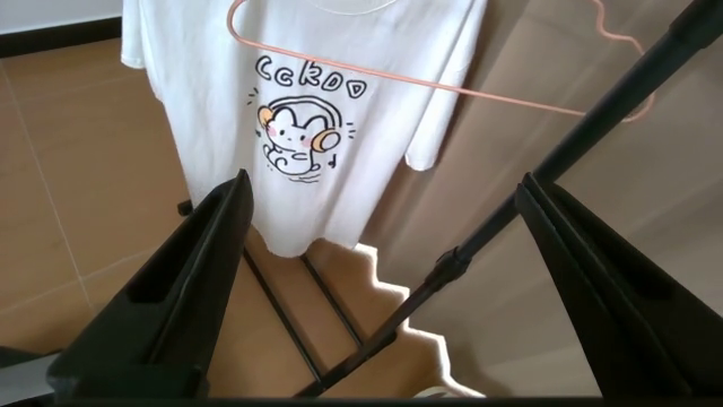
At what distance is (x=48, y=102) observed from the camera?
1.427m

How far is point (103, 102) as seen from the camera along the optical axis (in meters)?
1.491

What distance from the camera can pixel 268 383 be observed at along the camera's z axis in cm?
109.8

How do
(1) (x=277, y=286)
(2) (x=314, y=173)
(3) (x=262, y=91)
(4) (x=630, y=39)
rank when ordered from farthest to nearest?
(1) (x=277, y=286)
(2) (x=314, y=173)
(3) (x=262, y=91)
(4) (x=630, y=39)

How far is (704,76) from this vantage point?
40.1cm

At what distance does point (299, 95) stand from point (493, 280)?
0.623m

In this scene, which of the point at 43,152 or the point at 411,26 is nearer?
the point at 411,26

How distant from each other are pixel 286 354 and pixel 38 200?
0.979 meters

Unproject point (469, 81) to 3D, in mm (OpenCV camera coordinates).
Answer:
(192, -216, 651)

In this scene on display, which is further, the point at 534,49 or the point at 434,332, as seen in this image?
the point at 434,332

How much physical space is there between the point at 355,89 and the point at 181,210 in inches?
37.48

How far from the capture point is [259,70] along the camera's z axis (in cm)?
54.6

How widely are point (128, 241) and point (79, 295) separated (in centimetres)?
20.9

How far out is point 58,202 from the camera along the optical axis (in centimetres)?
123.2

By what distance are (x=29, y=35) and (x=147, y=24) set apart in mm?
1482

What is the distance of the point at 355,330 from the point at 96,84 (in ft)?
4.807

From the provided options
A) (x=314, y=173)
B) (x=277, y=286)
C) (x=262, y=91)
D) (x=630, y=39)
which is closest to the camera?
(x=630, y=39)

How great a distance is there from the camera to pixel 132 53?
512 millimetres

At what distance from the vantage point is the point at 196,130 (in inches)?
23.57

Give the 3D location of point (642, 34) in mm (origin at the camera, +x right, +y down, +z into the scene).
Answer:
(348, -210, 451)

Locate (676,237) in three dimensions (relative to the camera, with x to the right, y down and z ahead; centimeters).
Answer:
(44.7, 4.8, 51.7)

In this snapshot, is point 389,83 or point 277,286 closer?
point 389,83

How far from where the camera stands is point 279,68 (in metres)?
0.553
